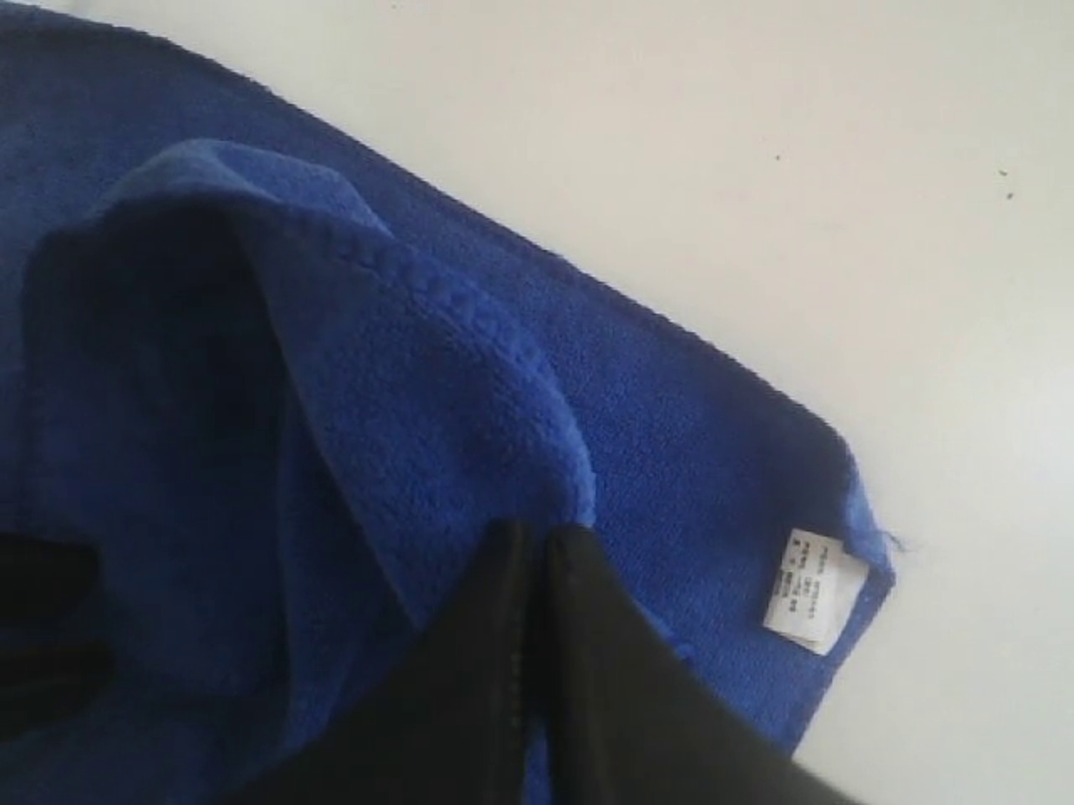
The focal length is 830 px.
A gripper closing on the white tag needs an opening of about 2 centimeters.
Looking through the camera, the towel is about 13 centimeters away.
